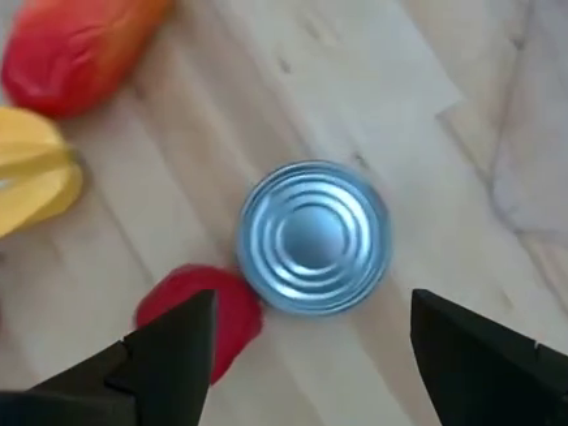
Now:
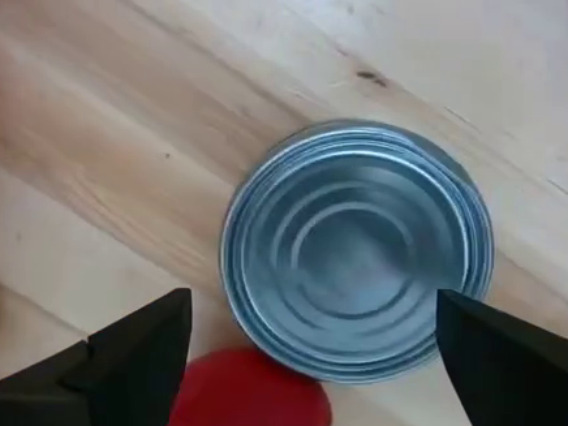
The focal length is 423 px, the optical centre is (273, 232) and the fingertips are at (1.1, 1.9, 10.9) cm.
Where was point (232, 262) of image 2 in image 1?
[244, 221]
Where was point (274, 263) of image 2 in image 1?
[267, 230]
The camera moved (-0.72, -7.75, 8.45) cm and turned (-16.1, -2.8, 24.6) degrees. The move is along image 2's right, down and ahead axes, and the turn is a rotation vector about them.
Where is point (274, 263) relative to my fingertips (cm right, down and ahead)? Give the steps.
In image 1: (267, 230)
Lens distortion: small
Without the rotation = (267, 230) rotated by (16.1, 2.8, -24.6) degrees = (261, 110)
Parallax in y = 110 - 263 = -153 px
Pixels from centre = 110 - 232 = -122 px
Depth = (focal length * move down - pixels from centre * move ahead) / parallax = (423 * (-7.75) - (-122) * 8.45) / (-153) = (-3278.25 - (-1030.9)) / (-153) = -2247.35 / (-153) = 14.7 cm
Right of the camera = (x - centre x) * depth / focal length = (274 - 273) * 14.7 / 423 = 0.0 cm
Down from the camera = (y - centre y) * depth / focal length = (263 - 232) * 14.7 / 423 = 1.1 cm
From the fingertips = (right, down, depth) - fingertips = (0.0, 1.1, 14.7) - (1.1, 1.9, 10.9) = (-1.1, -0.8, 3.8) cm
Would closing now pinch that exact spot? no
